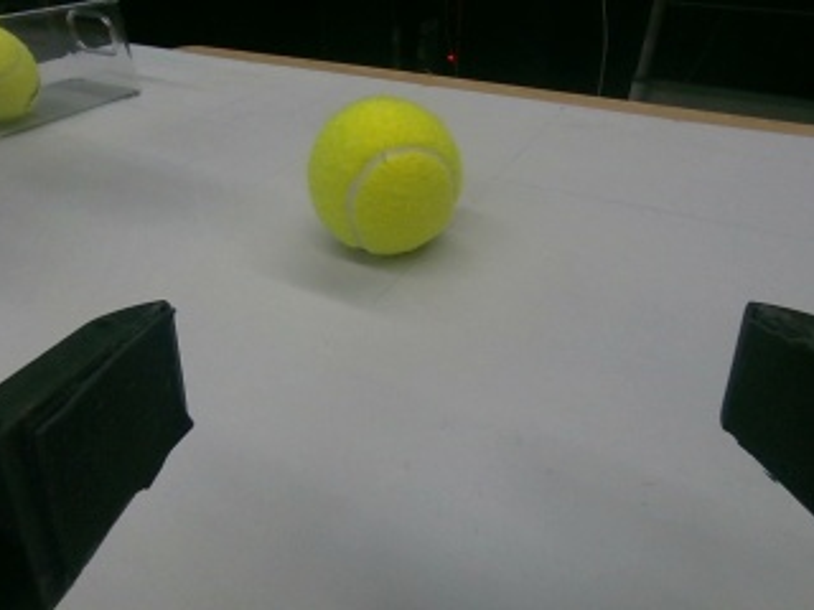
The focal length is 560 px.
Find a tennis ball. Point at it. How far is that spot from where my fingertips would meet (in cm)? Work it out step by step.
Where the fingertips would meet: pixel (449, 336), depth ~ 11.2 cm
Tennis ball: pixel (385, 171), depth ~ 21.1 cm
Forward = object depth - fingertip depth = 21.1 - 11.2 = 9.9 cm
Right of the fingertips ~ -1.7 cm
Down from the fingertips ~ -5.7 cm
Total distance = sqrt(forward**2 + right**2 + down**2) = sqrt(9.9**2 + (-1.7)**2 + (-5.7)**2) = 11.5 cm
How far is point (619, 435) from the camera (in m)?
0.17
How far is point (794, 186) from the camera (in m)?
0.31
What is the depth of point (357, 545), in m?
0.14
